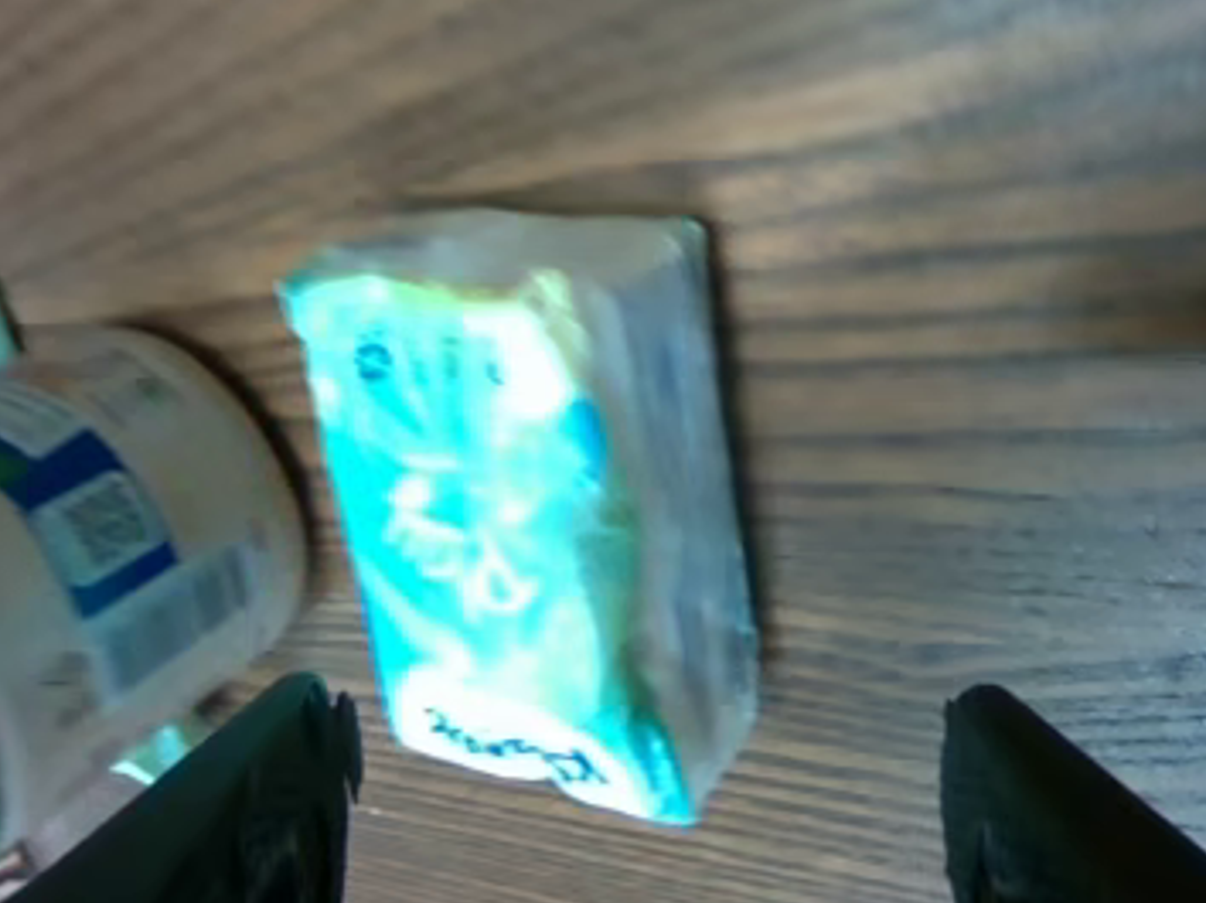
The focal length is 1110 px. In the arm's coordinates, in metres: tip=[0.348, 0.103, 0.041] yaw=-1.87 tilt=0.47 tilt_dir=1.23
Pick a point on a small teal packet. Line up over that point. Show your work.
Small teal packet: at (529, 526)
Spot straight below the gripper: (858, 471)
Offset right in the picture ≈ -0.028 m
Offset up in the picture ≈ 0.000 m
Picture right, in the arm's axes = (cos(yaw), sin(yaw)) = (cos(-1.87), sin(-1.87)) = (-0.295, -0.956)
Picture up, in the arm's axes = (-sin(yaw), cos(yaw)) = (0.956, -0.295)
Move = offset right × picture right + offset up × picture up = -0.028 × (-0.295, -0.956) + 0.000 × (0.956, -0.295) = (0.008, 0.027) m
New position = tip + move = (0.348, 0.103) + (0.008, 0.027) = (0.356, 0.130) m
Distance to move = √(0.008² + 0.027²) = 0.028 m
Lined up to begin with (within 0.02 m)? 0.028 ≥ 0.02, so no
